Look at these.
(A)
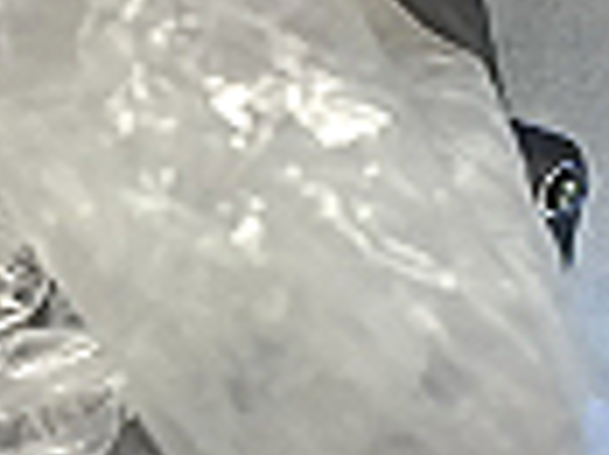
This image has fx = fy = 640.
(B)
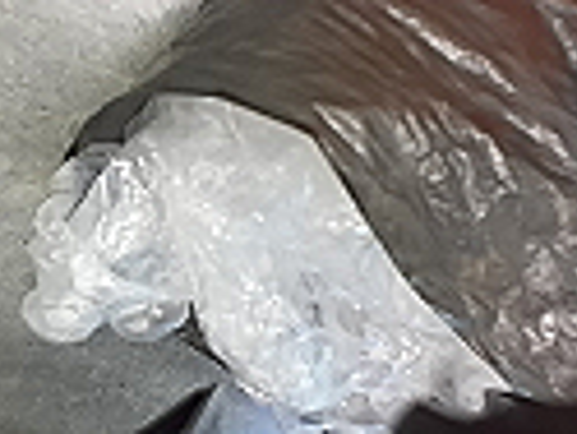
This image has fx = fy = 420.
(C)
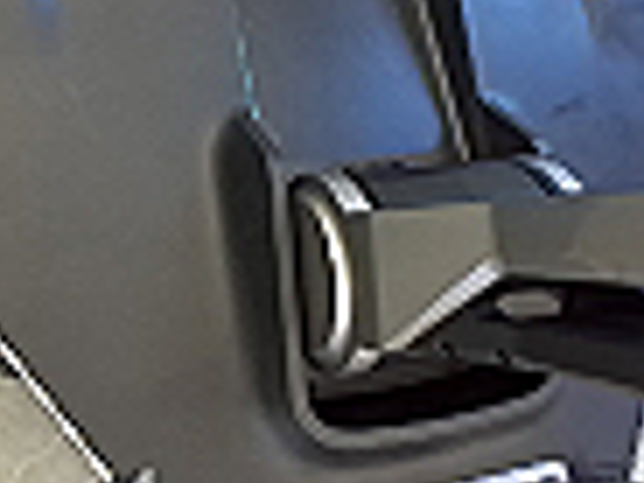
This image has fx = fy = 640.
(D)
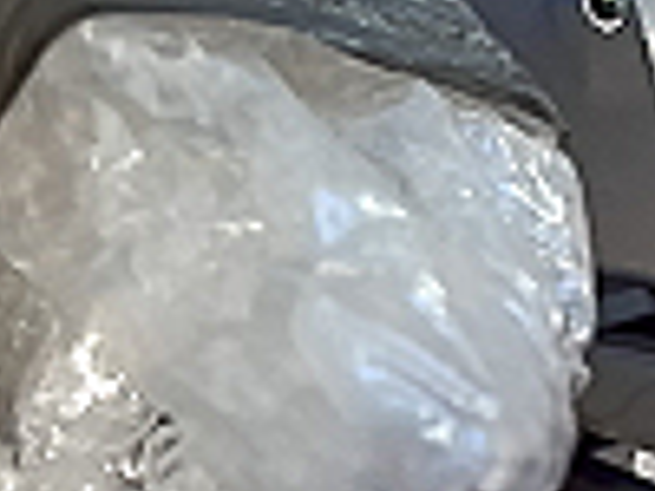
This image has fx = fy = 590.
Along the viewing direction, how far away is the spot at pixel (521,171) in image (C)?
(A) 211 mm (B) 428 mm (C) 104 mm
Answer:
B
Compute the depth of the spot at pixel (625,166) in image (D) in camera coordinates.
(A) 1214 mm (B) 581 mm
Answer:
B
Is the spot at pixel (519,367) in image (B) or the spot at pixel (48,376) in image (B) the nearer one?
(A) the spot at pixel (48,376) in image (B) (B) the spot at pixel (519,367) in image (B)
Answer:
B
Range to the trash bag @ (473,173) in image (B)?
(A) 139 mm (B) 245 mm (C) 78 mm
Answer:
A
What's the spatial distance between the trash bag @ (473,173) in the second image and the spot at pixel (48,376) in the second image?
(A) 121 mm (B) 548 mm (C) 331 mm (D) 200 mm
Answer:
C
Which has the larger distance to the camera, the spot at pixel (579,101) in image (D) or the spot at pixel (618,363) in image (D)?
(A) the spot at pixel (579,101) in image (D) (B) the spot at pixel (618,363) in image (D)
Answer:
A
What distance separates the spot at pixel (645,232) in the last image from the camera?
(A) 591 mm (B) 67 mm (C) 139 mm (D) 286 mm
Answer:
A
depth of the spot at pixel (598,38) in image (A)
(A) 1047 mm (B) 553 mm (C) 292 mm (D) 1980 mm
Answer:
A
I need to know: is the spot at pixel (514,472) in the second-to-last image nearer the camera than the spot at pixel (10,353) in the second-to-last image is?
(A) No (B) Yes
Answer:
A
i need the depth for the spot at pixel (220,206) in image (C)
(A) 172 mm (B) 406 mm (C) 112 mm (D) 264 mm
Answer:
B
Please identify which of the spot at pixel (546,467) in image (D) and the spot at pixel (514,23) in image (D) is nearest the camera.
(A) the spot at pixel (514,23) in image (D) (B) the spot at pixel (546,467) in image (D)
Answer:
B
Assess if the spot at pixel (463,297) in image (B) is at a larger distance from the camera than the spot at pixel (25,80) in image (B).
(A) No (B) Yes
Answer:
A
